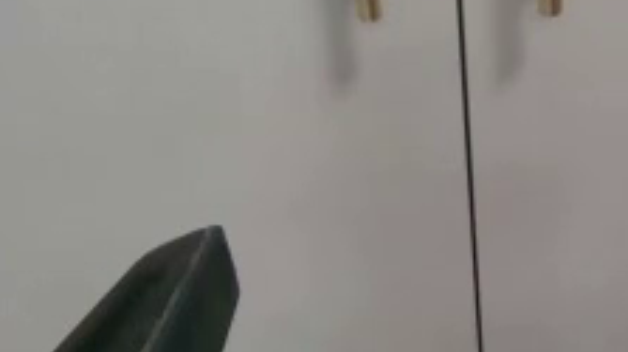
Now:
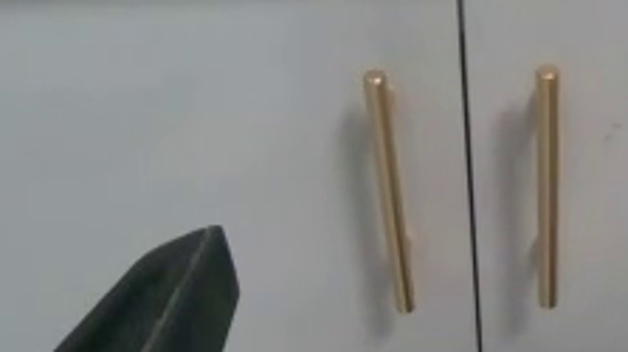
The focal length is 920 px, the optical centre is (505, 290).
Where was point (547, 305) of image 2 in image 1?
[549, 15]
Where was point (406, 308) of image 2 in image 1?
[372, 18]
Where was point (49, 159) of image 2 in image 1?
out of view
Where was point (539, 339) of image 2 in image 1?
[538, 86]
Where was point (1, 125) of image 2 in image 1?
out of view
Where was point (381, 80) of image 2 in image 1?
out of view
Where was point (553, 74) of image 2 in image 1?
out of view
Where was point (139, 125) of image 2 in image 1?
out of view
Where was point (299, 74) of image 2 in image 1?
out of view
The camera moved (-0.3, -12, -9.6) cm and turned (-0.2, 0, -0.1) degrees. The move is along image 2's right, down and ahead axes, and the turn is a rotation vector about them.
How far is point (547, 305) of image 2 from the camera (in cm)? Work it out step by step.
Match in image 1: (549, 15)
Lens distortion: small
Corrected for the turn = (549, 15) rotated by (0.2, 0, 0.1) degrees = (550, 12)
Parallax in y = 12 - 305 = -293 px
Pixels from centre = 12 - 290 = -278 px
Depth = (focal length * move down - pixels from centre * move ahead) / parallax = (920 * (-12) - (-278) * (-9.6)) / (-293) = (-11040 - 2668.8) / (-293) = -13708.8 / (-293) = 46.8 cm
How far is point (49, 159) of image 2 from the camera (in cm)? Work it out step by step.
Match in image 1: out of view, so can't triangulate
Depth ~ 41.5 cm
